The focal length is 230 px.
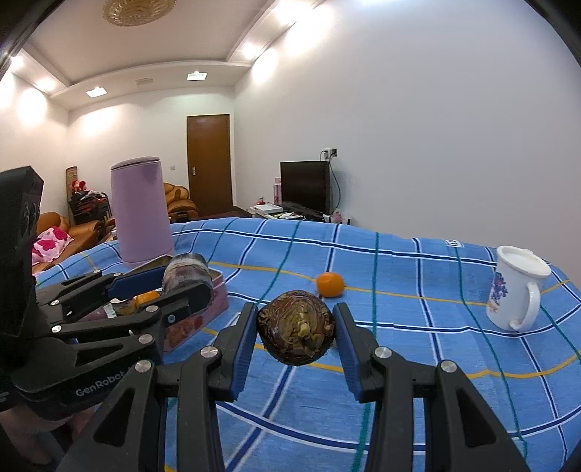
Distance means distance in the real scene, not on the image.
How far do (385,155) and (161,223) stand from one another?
4.673 feet

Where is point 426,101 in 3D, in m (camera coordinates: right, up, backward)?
(0.802, 0.825, -1.006)

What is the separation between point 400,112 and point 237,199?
3.672 metres

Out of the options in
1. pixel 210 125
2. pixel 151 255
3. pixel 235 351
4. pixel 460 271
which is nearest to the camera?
pixel 235 351

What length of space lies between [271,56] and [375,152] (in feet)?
7.580

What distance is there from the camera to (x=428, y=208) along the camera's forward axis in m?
1.177

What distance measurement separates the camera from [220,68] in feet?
9.885

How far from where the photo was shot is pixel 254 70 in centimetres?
298.6

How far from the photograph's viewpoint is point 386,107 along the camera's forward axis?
1.274m

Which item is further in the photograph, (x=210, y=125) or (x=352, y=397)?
(x=210, y=125)

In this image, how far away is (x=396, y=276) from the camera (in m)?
0.333

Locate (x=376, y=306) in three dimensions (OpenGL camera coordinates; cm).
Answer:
(11.6, -9.4, -28.2)

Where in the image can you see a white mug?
(515, 287)

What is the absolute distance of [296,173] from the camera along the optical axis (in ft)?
6.998

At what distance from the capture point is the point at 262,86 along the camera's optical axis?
2.799 m

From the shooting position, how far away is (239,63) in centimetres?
296.9

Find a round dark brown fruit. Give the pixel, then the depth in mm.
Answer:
[295, 330], 99 mm

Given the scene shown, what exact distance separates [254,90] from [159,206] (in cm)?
348.0

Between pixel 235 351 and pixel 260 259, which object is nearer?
pixel 235 351
